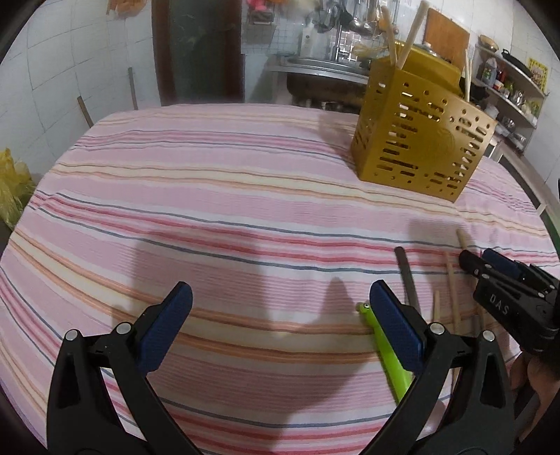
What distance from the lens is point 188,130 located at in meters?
0.264

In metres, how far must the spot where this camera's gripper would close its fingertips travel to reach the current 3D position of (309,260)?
0.032

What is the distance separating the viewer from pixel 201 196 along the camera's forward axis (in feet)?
0.605

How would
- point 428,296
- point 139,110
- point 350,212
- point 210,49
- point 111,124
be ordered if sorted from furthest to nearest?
1. point 210,49
2. point 139,110
3. point 111,124
4. point 350,212
5. point 428,296

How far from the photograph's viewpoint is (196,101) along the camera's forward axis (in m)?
1.323

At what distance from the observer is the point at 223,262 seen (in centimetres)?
14.6

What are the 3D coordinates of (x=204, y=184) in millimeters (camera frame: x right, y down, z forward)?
(-71, -36, 194)

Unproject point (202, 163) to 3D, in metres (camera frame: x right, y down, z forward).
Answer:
(-0.083, -0.064, 0.215)

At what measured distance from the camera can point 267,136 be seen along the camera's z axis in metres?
0.259

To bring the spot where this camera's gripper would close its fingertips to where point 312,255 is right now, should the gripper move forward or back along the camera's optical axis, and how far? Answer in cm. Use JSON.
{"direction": "forward", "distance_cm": 2.5}

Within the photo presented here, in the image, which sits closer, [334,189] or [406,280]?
[406,280]

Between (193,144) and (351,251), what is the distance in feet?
0.707

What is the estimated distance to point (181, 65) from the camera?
108.5 cm

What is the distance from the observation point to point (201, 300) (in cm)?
12.7

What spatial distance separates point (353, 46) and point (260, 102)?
747 millimetres

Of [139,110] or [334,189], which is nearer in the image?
[334,189]

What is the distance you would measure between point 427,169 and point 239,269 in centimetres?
22.0

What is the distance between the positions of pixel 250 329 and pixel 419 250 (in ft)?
0.507

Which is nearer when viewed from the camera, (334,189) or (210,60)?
(334,189)

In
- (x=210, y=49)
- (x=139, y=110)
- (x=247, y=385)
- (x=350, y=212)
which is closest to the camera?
(x=247, y=385)

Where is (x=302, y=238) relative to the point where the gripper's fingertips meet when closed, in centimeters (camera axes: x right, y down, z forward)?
(1.7, -2.3, 3.4)

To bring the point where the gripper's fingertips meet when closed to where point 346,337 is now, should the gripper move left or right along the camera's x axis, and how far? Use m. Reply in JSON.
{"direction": "right", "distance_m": 0.042}

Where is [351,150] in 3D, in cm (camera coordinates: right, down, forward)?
(9.3, -9.4, 25.9)

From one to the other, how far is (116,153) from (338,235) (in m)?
0.298

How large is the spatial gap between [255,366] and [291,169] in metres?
0.180

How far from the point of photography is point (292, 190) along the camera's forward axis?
19.8 centimetres

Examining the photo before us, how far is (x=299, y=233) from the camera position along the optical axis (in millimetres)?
167
